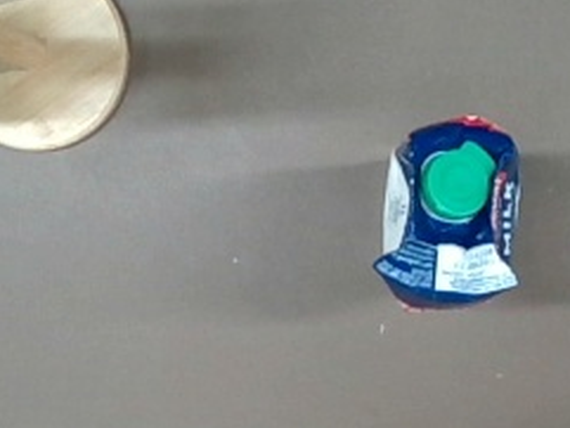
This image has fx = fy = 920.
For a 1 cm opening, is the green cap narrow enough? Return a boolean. false
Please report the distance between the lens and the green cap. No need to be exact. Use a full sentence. The green cap is at a depth of 41 cm.
